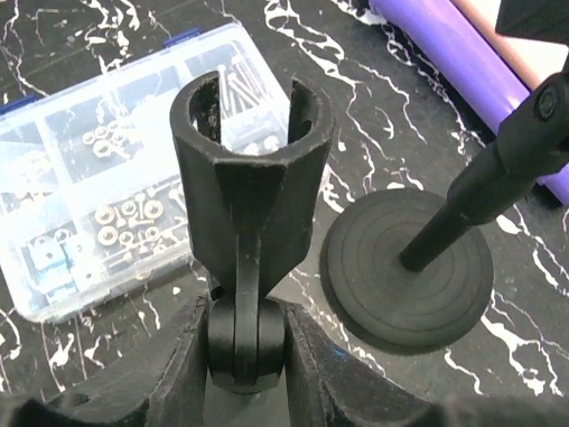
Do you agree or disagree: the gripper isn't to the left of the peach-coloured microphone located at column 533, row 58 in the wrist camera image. disagree
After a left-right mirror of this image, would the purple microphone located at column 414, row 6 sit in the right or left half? left
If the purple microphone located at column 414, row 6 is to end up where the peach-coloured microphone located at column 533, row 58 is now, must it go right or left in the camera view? right
